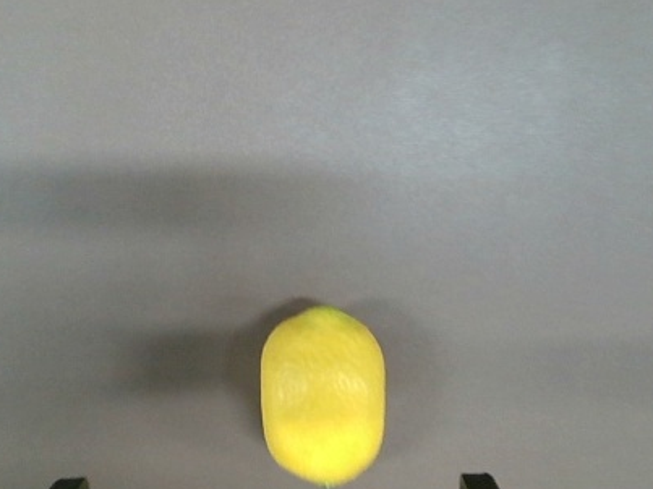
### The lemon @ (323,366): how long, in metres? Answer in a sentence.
The actual length of the lemon @ (323,366) is close to 0.080 metres.

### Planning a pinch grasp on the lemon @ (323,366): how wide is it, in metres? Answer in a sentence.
The physical width of the lemon @ (323,366) comes out to 0.055 metres.

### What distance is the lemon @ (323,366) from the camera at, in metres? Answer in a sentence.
The range from the camera to the lemon @ (323,366) is 0.270 metres.

